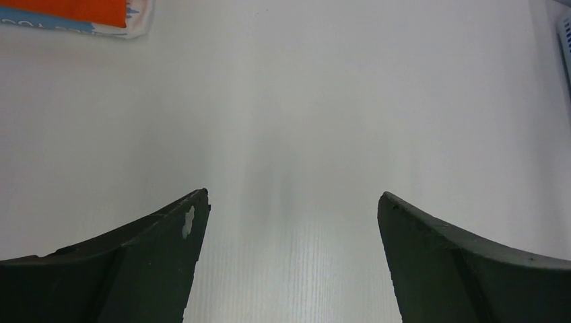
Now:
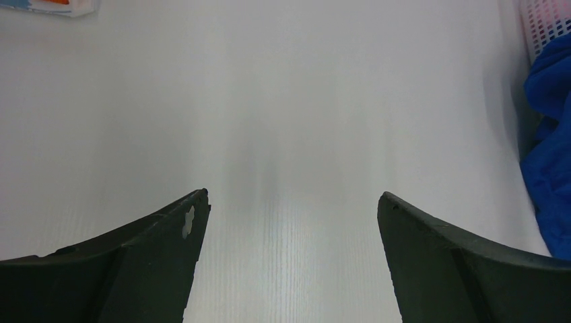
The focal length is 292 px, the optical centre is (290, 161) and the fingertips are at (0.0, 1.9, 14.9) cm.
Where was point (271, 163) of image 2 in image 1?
[292, 173]
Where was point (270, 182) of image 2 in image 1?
[291, 192]
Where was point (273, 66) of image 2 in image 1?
[297, 77]
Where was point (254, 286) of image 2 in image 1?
[279, 297]
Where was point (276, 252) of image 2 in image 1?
[302, 264]
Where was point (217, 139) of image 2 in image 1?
[238, 148]
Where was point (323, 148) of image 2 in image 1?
[345, 158]
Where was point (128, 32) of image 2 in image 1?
[172, 51]
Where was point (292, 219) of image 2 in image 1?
[316, 230]
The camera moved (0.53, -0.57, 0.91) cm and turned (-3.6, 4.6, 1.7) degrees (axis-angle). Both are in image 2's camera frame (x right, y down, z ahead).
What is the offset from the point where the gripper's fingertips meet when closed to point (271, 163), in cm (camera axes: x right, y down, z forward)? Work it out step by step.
In image 1: (292, 173)
Lens distortion: small
Without the rotation = (292, 173) rotated by (3.6, -4.6, -1.7) degrees = (269, 155)
Parallax in y = 155 − 163 = -8 px, too small to triangulate
Depth by eye ≈ 31.5 cm
Right of the camera = (x − centre x) × depth / focal length = (271 − 290) × 31.5 / 292 = -2.0 cm
Down from the camera = (y − centre y) × depth / focal length = (163 − 161) × 31.5 / 292 = 0.2 cm
Offset = (right, down, depth) − fingertips = (-2.0, 0.2, 31.5) − (0.0, 1.9, 14.9) = (-2.0, -1.7, 16.6) cm
If I closed now, would that point be between the fingertips? no
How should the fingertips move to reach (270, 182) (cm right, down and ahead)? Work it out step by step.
In image 1: (291, 192)
Lens distortion: small
Without the rotation = (291, 192) rotated by (3.6, -4.6, -1.7) degrees = (268, 174)
Parallax in y = 174 − 182 = -8 px, too small to triangulate
Depth by eye ≈ 31.1 cm
Right of the camera = (x − centre x) × depth / focal length = (270 − 290) × 31.1 / 292 = -2.1 cm
Down from the camera = (y − centre y) × depth / focal length = (182 − 161) × 31.1 / 292 = 2.2 cm
Offset = (right, down, depth) − fingertips = (-2.1, 2.2, 31.1) − (0.0, 1.9, 14.9) = (-2.1, 0.3, 16.2) cm
If I closed now, would that point be between the fingertips? no
